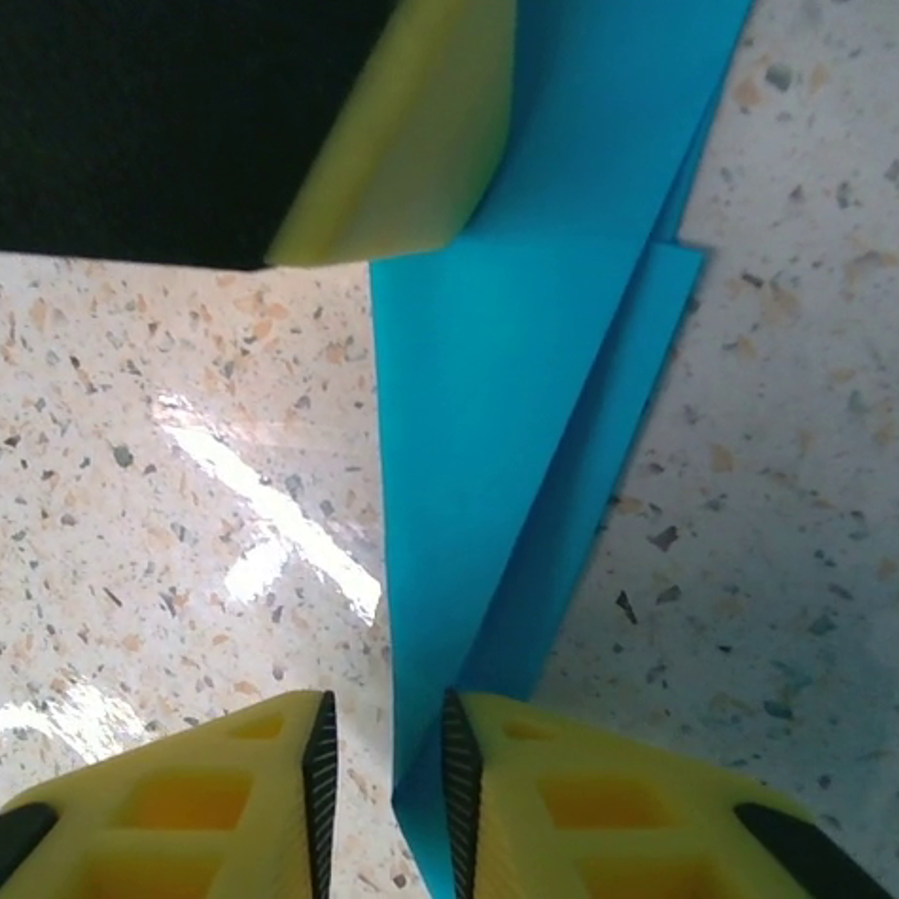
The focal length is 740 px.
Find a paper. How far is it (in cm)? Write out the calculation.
Pixel: (517, 351)
Edges: (378, 359), (623, 454)
Size in the image = √((623 - 378)² + (454 - 359)²) = 263 px
True size ≈ 3.4 cm
Depth = focal length · true size / size in the image = 740 · 3.4 / 263 = 9.6 cm
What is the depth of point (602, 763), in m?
0.070
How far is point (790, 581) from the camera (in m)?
0.086
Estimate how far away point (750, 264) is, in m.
0.084
